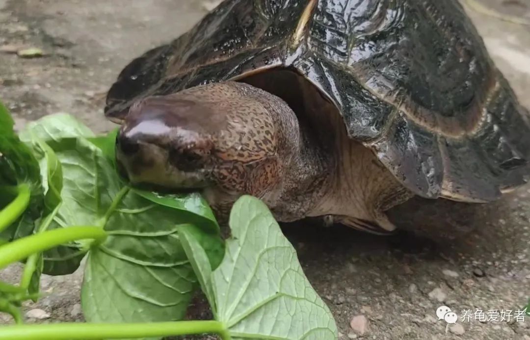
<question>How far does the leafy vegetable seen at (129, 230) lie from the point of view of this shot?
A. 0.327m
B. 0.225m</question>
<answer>A. 0.327m</answer>
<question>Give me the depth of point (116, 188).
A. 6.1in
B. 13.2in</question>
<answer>B. 13.2in</answer>
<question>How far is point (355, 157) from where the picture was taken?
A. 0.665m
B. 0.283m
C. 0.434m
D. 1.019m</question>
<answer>C. 0.434m</answer>
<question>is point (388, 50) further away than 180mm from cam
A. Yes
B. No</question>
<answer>A. Yes</answer>
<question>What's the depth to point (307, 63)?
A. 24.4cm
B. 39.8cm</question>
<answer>B. 39.8cm</answer>
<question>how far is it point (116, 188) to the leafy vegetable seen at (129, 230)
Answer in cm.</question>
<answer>2.0cm.</answer>
